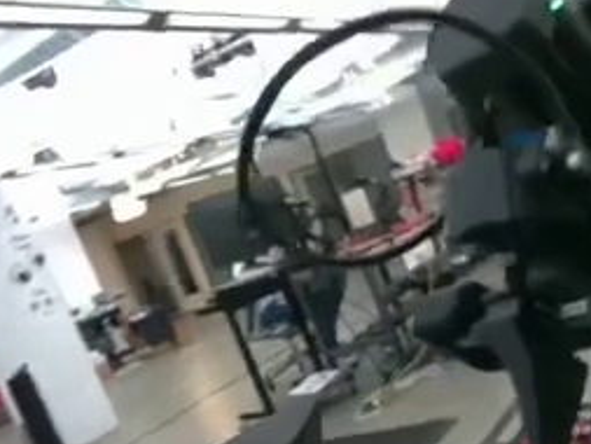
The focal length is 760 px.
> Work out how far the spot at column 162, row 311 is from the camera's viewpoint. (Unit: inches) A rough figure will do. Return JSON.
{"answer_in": 222}
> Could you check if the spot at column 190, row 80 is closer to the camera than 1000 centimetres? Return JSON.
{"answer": true}
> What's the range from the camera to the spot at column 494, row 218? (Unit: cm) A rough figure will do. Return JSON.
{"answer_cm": 31}
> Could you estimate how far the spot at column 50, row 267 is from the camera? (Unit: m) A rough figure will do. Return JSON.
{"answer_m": 5.19}
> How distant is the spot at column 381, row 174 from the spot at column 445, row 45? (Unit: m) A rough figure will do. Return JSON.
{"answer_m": 4.89}
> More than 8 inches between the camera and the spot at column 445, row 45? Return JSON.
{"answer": true}
